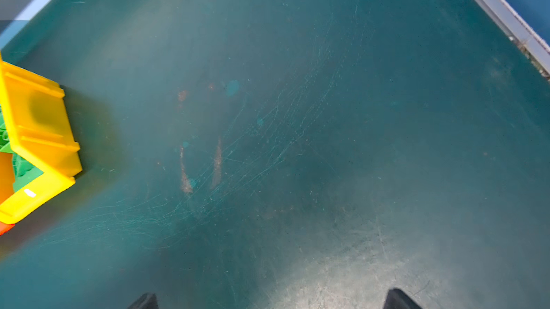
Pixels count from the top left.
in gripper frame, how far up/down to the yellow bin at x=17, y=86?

up: 0.047 meters

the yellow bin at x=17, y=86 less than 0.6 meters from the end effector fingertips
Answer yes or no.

yes

